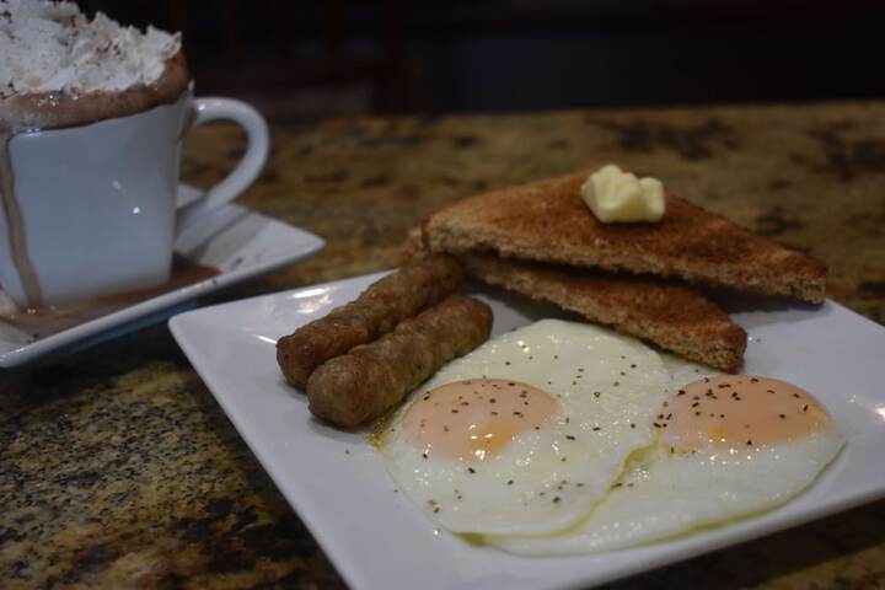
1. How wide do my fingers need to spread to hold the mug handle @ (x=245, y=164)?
32 millimeters
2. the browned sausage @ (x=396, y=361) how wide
19 millimeters
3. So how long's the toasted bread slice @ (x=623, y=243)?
139 millimeters
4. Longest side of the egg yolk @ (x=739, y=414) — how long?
49 millimeters
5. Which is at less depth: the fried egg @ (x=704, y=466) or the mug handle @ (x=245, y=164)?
the fried egg
